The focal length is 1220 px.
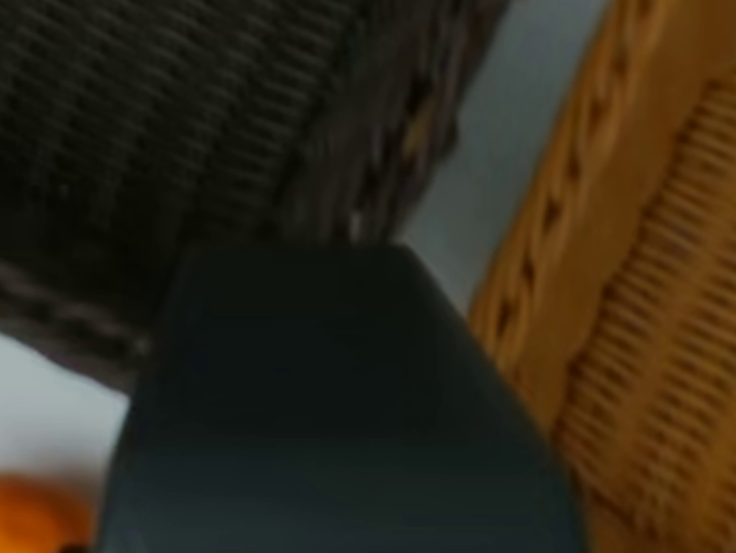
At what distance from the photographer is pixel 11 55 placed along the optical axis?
0.364 metres

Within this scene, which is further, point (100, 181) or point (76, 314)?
point (100, 181)

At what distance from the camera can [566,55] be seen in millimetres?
377

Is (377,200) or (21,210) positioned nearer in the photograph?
(377,200)

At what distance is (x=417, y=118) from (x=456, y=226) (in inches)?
4.30

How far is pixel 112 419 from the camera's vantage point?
1.169 ft

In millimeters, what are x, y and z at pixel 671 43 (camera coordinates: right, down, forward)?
(73, -56, 307)

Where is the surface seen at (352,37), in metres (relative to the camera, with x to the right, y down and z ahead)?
(-0.005, -0.070, 0.360)

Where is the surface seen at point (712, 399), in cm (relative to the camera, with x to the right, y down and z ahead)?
(9.1, 3.3, 33.6)

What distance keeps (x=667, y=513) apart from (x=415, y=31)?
14.7 cm

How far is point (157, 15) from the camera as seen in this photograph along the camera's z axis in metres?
0.366

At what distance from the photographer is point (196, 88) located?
36.3 cm

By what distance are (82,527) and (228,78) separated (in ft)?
0.450

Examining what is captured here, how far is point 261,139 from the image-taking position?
1.181 feet

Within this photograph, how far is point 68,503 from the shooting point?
0.330 metres

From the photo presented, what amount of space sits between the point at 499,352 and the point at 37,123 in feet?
0.535

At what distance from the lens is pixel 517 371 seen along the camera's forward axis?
0.289 metres

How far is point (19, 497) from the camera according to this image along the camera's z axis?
1.051 ft

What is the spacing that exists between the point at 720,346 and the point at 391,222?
120 millimetres

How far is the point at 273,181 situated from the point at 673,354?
12.2cm

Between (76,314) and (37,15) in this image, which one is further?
(37,15)
